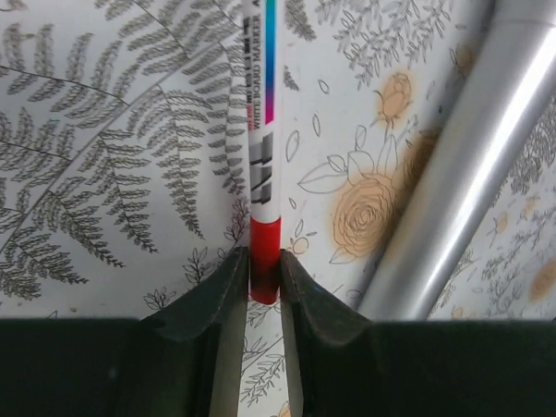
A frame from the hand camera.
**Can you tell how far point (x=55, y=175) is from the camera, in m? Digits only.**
0.109

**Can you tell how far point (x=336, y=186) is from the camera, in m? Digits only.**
0.163

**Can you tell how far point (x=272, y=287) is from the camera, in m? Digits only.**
0.139

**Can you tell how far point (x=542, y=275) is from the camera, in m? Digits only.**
0.296

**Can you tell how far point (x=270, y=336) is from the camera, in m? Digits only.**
0.173

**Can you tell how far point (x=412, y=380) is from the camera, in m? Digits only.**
0.031

